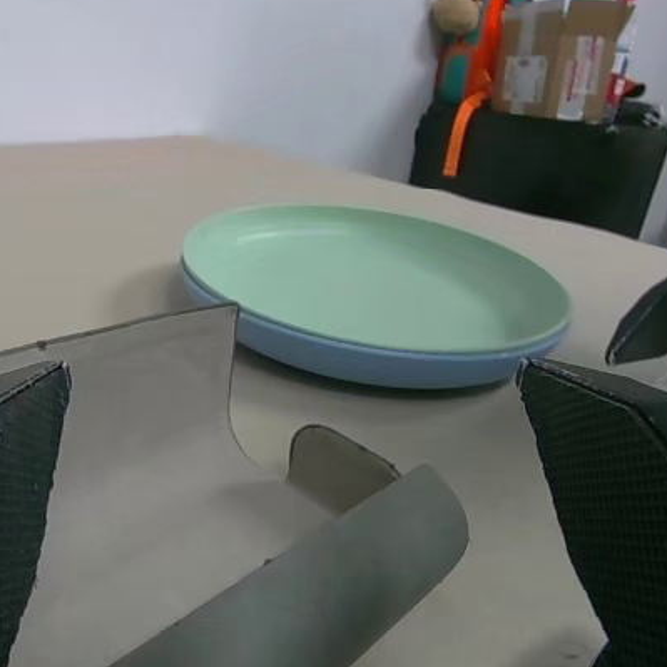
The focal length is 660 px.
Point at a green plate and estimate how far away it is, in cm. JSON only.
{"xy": [358, 276], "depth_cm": 39.1}
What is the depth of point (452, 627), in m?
0.167
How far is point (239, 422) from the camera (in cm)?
24.8
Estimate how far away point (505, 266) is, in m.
0.380
